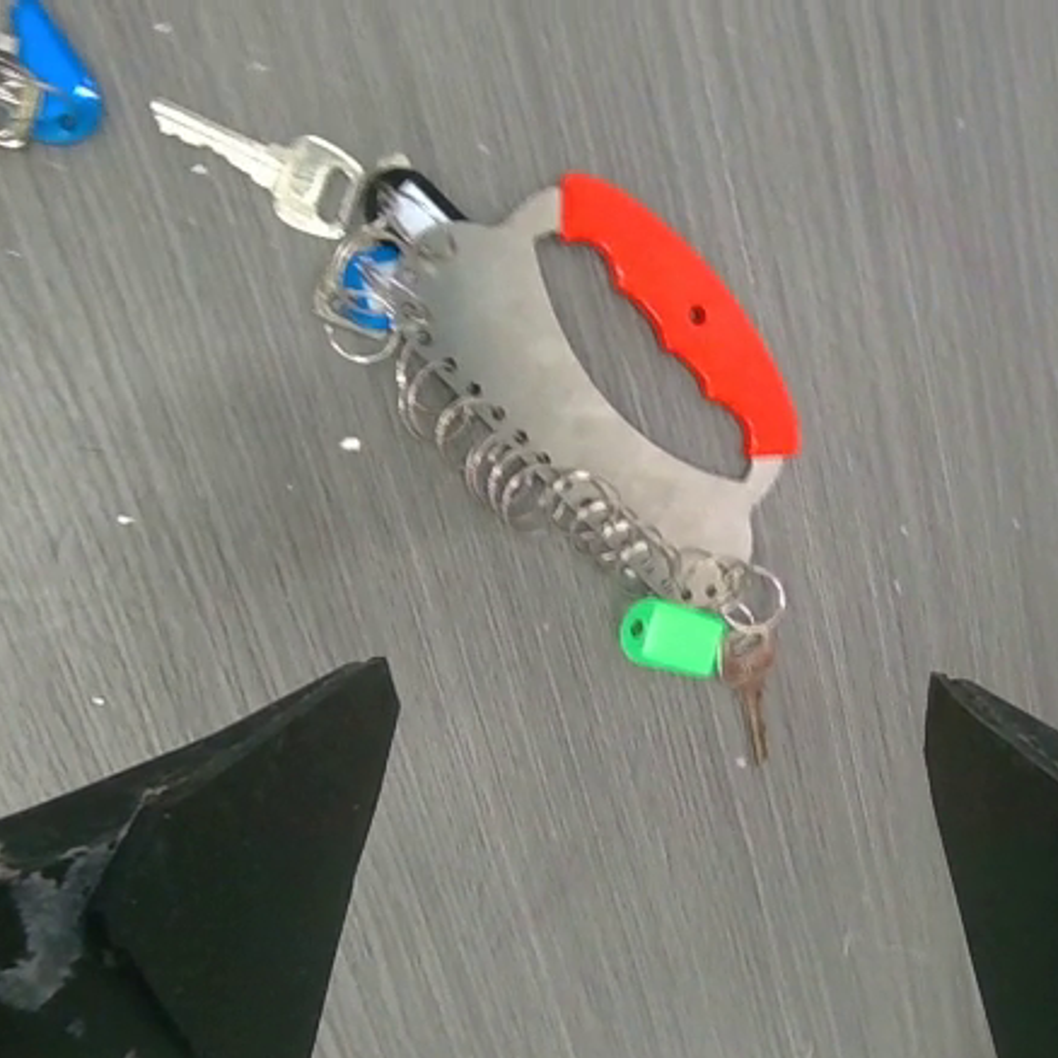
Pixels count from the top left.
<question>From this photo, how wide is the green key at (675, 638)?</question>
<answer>2.3 cm</answer>
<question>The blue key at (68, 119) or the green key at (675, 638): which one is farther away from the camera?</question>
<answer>the green key</answer>
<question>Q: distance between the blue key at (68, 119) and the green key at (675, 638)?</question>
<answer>21.8 cm</answer>
